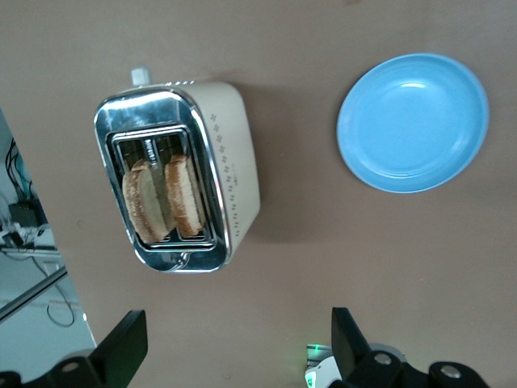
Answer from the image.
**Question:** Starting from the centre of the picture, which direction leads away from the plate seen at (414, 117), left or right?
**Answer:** left

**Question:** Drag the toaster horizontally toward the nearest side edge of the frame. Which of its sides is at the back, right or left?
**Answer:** right

